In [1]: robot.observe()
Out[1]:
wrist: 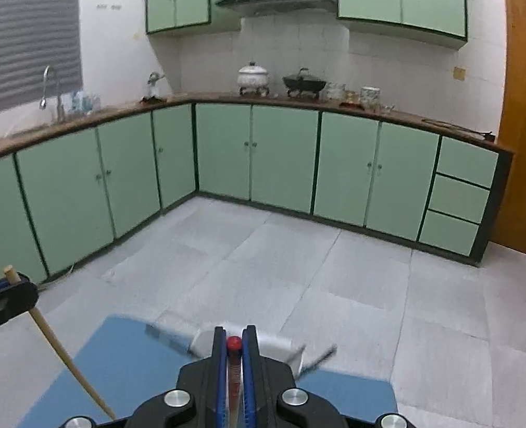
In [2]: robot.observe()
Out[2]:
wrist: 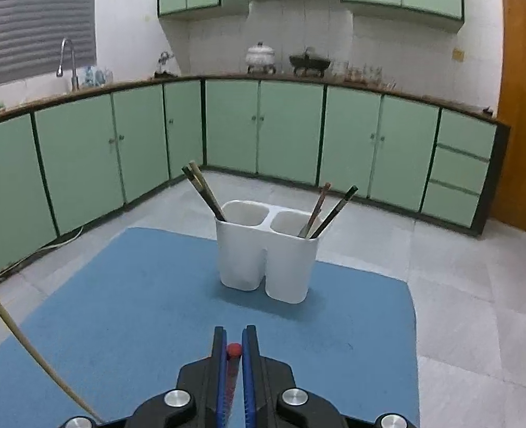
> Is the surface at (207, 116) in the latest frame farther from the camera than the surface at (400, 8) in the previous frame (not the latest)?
yes
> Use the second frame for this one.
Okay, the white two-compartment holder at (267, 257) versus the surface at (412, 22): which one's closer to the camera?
the white two-compartment holder at (267, 257)
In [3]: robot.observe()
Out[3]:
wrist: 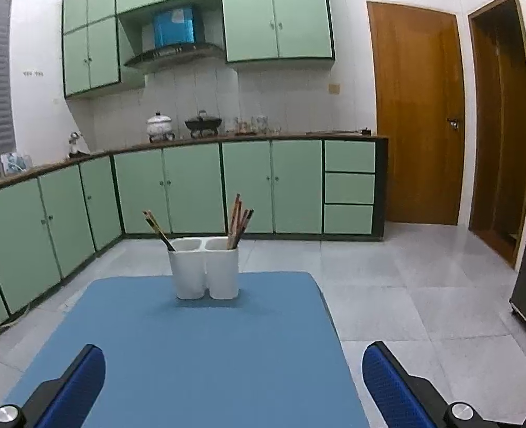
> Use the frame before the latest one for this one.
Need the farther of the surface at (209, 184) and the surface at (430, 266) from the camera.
the surface at (209, 184)
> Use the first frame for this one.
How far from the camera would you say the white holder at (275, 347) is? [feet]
1.4 feet
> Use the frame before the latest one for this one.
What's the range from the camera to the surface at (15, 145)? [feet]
3.7 feet
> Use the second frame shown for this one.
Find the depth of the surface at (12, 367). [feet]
1.0 feet
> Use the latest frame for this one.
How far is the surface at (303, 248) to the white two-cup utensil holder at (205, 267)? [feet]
5.4 feet
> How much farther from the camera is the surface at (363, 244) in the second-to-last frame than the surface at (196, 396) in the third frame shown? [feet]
4.0 feet
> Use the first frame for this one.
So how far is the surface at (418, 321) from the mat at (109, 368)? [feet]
4.4 feet
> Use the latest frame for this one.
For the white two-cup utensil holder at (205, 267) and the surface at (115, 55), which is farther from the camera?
the surface at (115, 55)
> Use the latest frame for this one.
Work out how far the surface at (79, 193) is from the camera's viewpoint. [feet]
6.6 feet
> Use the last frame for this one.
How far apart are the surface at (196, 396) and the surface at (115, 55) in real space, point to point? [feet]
9.0 feet
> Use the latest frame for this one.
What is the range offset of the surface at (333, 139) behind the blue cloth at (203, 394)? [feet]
5.8 feet
